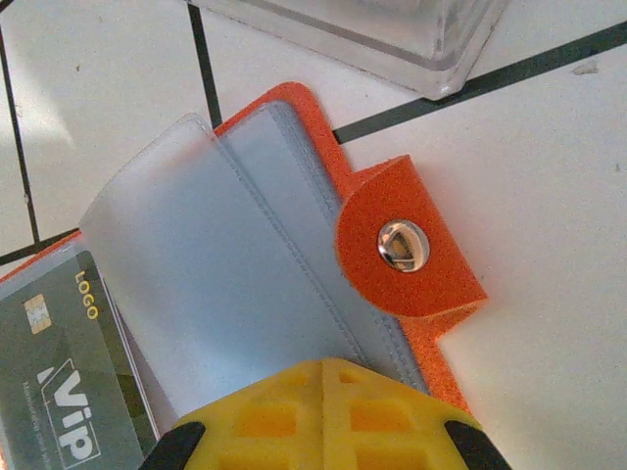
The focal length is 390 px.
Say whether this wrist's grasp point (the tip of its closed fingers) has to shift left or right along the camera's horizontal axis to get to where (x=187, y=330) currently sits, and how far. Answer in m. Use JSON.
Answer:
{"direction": "left", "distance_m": 0.035}

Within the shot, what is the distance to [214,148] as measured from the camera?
0.325 feet

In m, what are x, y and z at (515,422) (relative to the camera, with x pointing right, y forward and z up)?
(0.043, 0.081, -0.039)

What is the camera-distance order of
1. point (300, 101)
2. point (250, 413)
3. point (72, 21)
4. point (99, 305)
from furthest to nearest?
1. point (72, 21)
2. point (99, 305)
3. point (300, 101)
4. point (250, 413)

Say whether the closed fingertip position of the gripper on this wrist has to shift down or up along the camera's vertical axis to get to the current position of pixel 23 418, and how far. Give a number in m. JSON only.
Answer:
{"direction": "down", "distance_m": 0.026}

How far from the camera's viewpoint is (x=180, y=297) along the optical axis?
0.10 metres

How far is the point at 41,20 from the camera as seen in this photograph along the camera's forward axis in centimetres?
14.6

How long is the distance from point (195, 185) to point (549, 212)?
0.08 metres

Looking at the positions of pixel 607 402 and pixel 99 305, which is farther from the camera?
pixel 99 305

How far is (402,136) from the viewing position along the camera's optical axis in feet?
0.29

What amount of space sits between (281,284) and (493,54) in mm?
68

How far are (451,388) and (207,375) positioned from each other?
0.06m

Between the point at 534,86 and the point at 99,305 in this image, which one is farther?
the point at 99,305

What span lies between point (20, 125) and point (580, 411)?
0.21 metres

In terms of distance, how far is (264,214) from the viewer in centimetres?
9.6

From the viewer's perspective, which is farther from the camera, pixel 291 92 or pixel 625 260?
pixel 291 92

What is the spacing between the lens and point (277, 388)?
75 mm

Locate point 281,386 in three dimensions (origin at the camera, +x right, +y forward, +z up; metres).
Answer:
(-0.006, 0.076, -0.029)

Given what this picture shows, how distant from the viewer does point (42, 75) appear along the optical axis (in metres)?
0.15

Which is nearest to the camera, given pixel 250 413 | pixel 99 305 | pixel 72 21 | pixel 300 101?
pixel 250 413

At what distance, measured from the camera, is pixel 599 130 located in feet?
0.23

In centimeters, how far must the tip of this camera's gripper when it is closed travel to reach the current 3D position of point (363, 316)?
1.9

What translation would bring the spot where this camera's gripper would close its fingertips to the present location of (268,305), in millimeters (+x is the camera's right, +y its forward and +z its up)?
(-13, 3, 18)

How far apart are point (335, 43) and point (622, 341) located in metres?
0.09

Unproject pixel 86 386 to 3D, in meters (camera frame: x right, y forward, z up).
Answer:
(-0.071, 0.120, -0.046)

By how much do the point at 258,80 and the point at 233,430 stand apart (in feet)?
0.28

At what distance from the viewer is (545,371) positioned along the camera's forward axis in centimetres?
7.8
